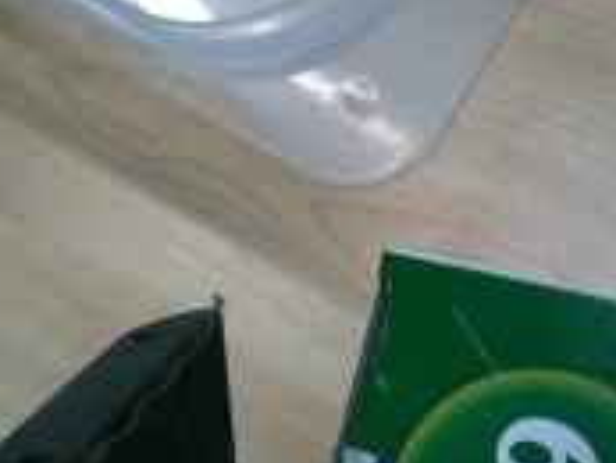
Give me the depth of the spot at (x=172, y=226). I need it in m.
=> 0.244 metres
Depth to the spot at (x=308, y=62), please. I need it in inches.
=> 9.6 inches
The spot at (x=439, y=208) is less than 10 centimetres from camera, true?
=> no
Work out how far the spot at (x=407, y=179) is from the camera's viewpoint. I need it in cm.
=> 22.7 centimetres
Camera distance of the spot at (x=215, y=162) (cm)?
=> 24.5 centimetres
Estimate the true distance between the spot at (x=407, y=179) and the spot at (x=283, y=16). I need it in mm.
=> 65 millimetres
